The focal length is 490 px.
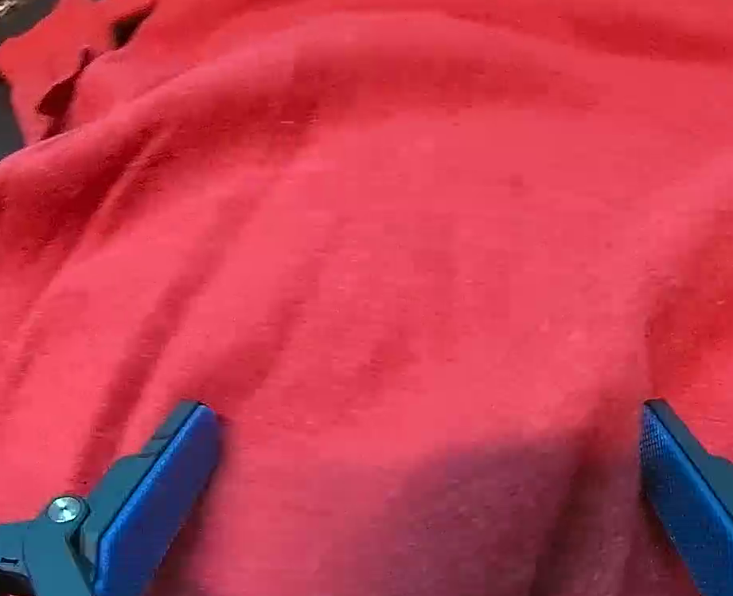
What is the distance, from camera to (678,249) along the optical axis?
0.366 ft

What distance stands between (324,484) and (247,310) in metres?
0.049

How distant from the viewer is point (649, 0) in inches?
6.94

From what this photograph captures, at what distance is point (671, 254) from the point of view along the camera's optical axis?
11.2 centimetres

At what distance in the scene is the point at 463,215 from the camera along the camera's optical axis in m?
0.134

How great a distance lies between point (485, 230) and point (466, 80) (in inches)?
2.45

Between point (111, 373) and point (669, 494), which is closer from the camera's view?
point (669, 494)

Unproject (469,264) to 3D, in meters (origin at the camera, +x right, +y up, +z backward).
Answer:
(0.027, 0.009, -0.127)

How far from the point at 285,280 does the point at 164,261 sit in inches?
1.64

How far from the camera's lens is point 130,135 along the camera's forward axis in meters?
0.154

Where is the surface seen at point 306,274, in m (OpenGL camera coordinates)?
(-0.016, 0.006, -0.130)

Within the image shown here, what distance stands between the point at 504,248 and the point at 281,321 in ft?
0.203

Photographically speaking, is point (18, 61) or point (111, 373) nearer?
point (111, 373)

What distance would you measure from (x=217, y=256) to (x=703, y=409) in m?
0.139

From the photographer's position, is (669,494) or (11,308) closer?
(669,494)

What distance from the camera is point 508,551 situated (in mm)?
92

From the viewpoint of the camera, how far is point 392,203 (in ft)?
0.455

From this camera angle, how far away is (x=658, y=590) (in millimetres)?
82

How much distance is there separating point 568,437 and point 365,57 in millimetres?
134

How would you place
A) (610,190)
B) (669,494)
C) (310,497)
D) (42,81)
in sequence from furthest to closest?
(42,81) > (610,190) > (310,497) > (669,494)

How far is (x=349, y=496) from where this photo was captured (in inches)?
4.04

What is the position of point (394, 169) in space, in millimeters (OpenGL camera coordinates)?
(8, 39, -145)

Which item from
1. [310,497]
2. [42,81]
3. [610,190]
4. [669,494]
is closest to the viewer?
[669,494]
